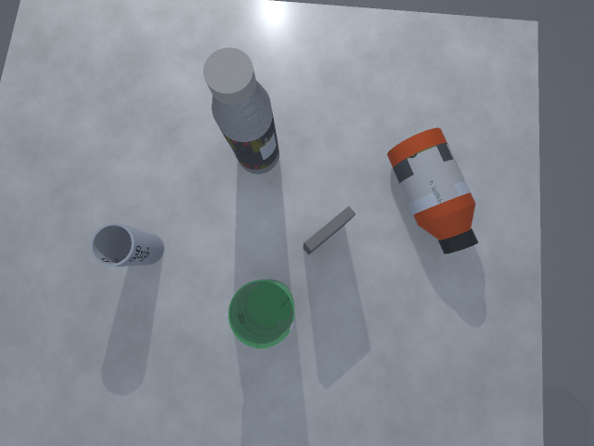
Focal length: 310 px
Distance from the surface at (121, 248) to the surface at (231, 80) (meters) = 0.194
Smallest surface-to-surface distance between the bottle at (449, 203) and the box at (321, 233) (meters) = 0.059
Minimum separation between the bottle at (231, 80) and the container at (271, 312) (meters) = 0.105
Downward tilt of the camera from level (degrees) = 82
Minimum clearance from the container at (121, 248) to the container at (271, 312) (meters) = 0.091
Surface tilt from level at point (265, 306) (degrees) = 0
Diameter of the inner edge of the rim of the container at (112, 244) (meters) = 0.031
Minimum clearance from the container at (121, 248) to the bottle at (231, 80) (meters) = 0.107
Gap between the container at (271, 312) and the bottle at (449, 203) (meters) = 0.132
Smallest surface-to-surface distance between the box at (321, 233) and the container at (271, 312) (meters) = 0.035
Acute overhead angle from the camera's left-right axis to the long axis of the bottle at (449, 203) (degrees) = 69
